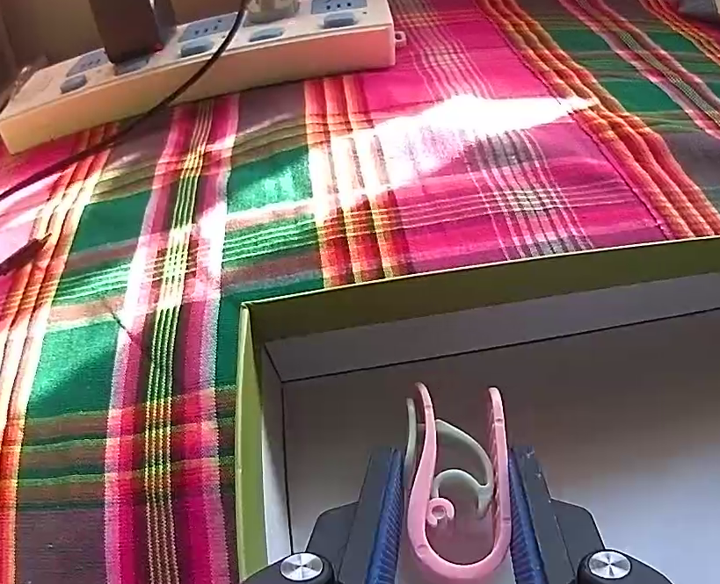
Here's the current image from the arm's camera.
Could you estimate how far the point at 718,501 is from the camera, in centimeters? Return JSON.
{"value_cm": 11.1}
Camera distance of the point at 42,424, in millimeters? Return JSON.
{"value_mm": 156}
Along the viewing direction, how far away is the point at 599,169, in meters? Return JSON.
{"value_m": 0.205}
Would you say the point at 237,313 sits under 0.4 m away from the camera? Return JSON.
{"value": true}
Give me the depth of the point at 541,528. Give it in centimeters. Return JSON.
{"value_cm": 8.2}
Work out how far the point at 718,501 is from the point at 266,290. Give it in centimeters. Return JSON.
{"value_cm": 15.2}
